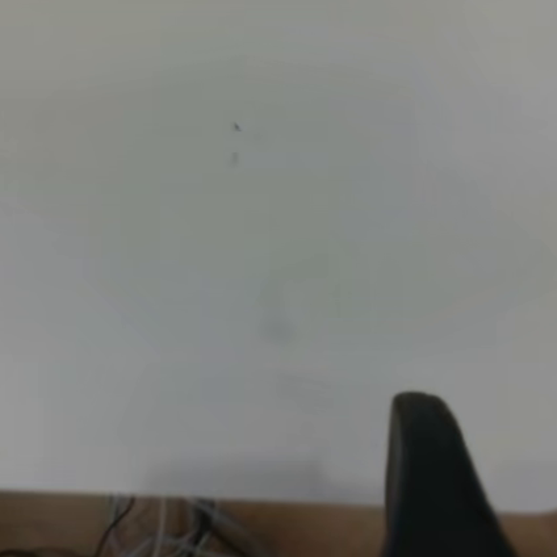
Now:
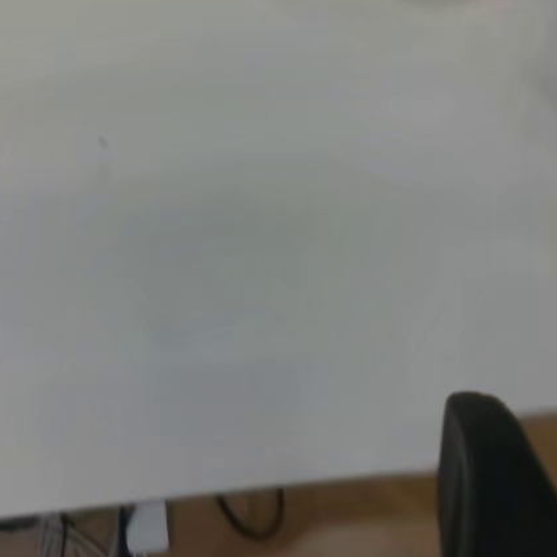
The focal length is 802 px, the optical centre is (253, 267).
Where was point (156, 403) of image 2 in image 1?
[266, 413]
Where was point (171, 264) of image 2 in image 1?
[295, 273]
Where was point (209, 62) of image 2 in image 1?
[358, 61]
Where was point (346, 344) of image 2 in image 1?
[466, 382]
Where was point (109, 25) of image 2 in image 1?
[260, 11]
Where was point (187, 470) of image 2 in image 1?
[289, 485]
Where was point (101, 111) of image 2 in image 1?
[242, 103]
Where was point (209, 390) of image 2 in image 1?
[320, 408]
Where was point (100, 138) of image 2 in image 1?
[238, 132]
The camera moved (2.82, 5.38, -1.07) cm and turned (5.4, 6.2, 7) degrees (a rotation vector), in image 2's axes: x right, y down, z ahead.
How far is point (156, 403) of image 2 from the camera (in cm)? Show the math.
Match in image 1: (266, 413)
Lens distortion: small
Without the rotation = (266, 413) rotated by (-5.4, -6.2, -7) degrees = (201, 496)
Shift in y = 496 - 403 = 93 px
Pixels from centre = 496 - 267 = 229 px
Depth = (focal length * move down - pixels from centre * move ahead) / shift = (802 * 5.38 - 229 * (-1.07)) / 93 = (4314.76 - (-245.03)) / 93 = 4559.79 / 93 = 49.0 cm
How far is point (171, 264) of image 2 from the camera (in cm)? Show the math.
Match in image 1: (295, 273)
Lens distortion: small
Without the rotation = (295, 273) rotated by (-5.4, -6.2, -7) degrees = (213, 349)
Shift in y = 349 - 264 = 85 px
Pixels from centre = 349 - 267 = 82 px
Depth = (focal length * move down - pixels from centre * move ahead) / shift = (802 * 5.38 - 82 * (-1.07)) / 85 = (4314.76 - (-87.74)) / 85 = 4402.5 / 85 = 51.8 cm
